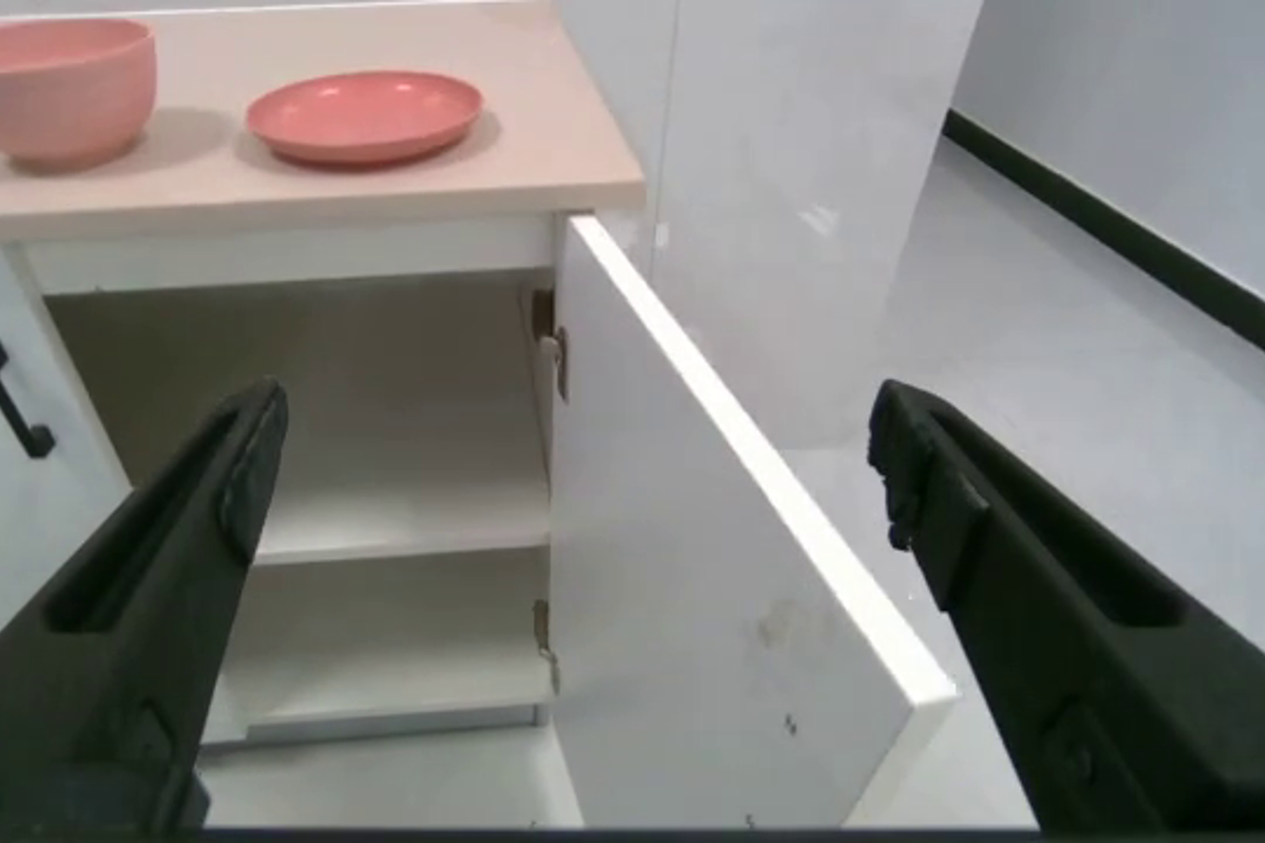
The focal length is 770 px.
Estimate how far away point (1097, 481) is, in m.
1.338
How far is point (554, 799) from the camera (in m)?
0.931
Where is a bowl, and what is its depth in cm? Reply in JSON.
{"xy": [43, 83], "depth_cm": 45.9}
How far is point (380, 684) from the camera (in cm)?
90.8
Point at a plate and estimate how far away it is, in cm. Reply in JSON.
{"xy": [380, 115], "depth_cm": 58.5}
